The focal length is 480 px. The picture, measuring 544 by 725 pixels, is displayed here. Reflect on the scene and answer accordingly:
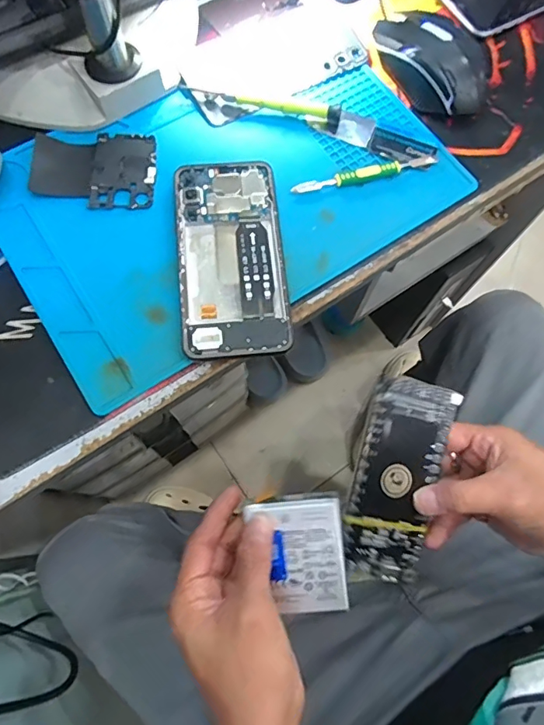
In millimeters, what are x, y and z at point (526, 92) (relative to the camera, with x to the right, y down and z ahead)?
(219, -232, 410)

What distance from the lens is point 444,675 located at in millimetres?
376

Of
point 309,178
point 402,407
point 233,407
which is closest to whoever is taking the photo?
point 402,407

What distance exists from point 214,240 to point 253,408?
69.9 cm

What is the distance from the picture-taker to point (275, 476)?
1004mm

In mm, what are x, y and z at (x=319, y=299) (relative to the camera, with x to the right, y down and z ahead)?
(35, -47, 355)

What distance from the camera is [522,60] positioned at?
420 mm

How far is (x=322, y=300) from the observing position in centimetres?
35.4

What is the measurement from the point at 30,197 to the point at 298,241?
206 mm

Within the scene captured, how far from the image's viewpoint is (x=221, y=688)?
10.35 inches

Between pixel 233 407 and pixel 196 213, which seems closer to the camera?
pixel 196 213

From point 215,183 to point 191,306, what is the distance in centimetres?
10.4

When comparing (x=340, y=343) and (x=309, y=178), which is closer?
(x=309, y=178)

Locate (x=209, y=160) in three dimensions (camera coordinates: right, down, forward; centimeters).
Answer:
(-4.9, -15.9, 37.5)

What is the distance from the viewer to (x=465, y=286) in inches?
34.85

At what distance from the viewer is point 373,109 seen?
1.319ft

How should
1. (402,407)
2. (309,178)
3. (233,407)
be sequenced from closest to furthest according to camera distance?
(402,407)
(309,178)
(233,407)

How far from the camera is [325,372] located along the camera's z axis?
3.517 ft

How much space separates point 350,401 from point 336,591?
2.366ft

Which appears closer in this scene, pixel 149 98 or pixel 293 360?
pixel 149 98

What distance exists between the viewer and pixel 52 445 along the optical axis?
0.31 metres

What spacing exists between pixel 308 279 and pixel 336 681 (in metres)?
0.34

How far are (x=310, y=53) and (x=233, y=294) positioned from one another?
0.24 m
